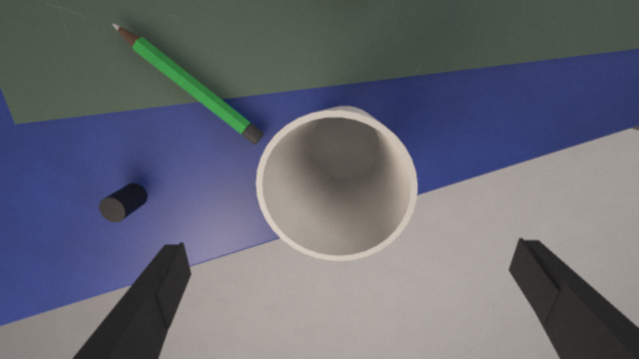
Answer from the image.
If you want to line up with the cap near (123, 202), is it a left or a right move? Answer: Left
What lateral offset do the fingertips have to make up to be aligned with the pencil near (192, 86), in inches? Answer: 3.7in left
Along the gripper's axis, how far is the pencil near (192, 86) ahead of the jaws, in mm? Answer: Around 154mm
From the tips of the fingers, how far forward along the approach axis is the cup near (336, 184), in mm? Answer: Around 128mm
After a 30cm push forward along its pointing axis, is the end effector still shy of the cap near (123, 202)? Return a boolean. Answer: False
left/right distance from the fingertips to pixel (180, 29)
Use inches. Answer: 4.0in left
